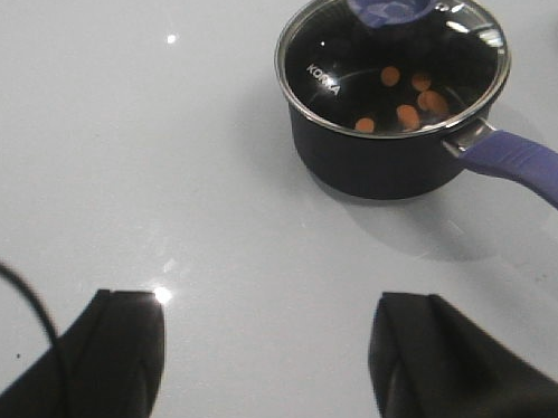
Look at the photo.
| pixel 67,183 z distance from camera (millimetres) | 506 |
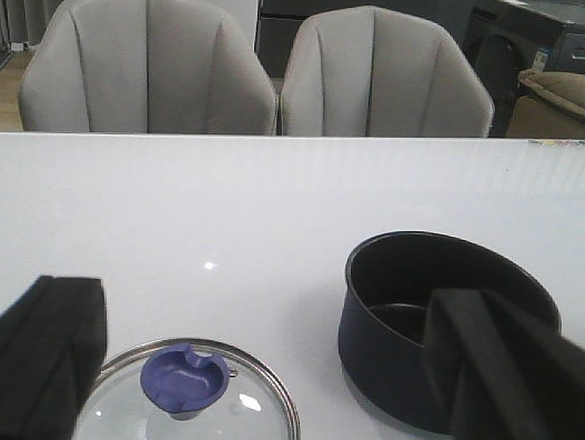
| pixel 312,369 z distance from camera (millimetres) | 481 |
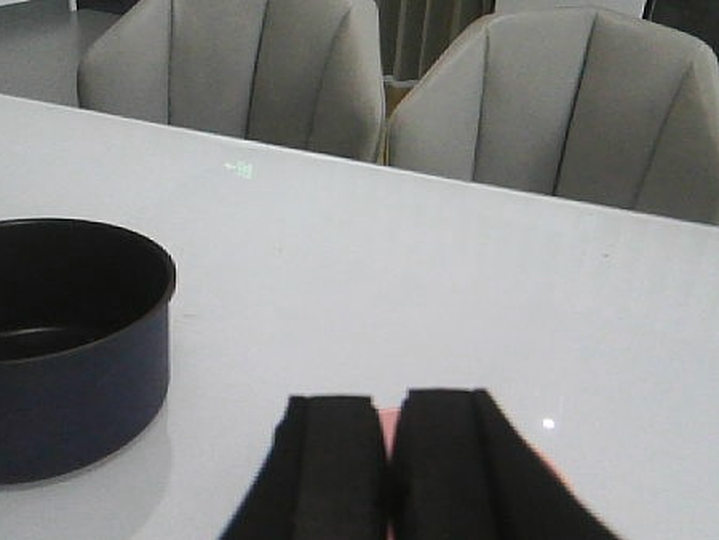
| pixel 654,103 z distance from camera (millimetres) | 1039 |
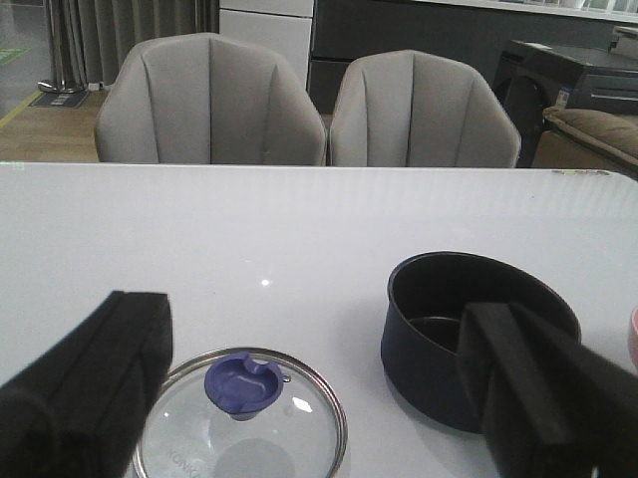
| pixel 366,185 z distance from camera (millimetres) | 867 |
